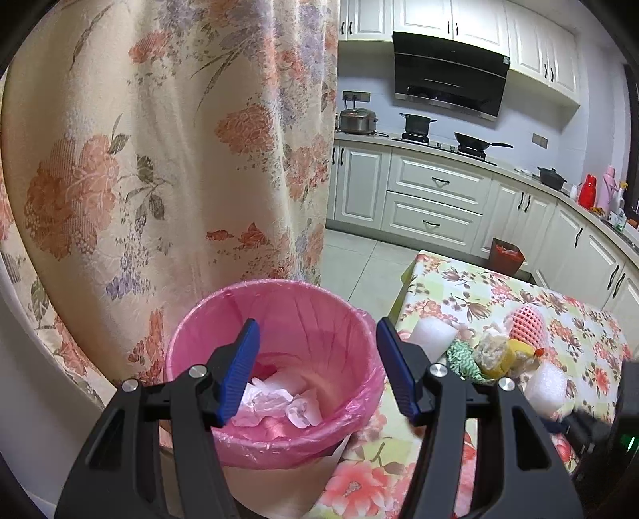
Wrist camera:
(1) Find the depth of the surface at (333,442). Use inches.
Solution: 6.8 inches
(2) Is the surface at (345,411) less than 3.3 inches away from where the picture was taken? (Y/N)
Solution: N
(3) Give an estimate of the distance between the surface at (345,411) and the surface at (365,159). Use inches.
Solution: 67.3 inches
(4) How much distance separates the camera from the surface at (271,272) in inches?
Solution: 16.0 inches
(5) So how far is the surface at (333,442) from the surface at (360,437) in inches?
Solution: 3.1 inches
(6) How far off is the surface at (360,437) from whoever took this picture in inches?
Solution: 9.0 inches
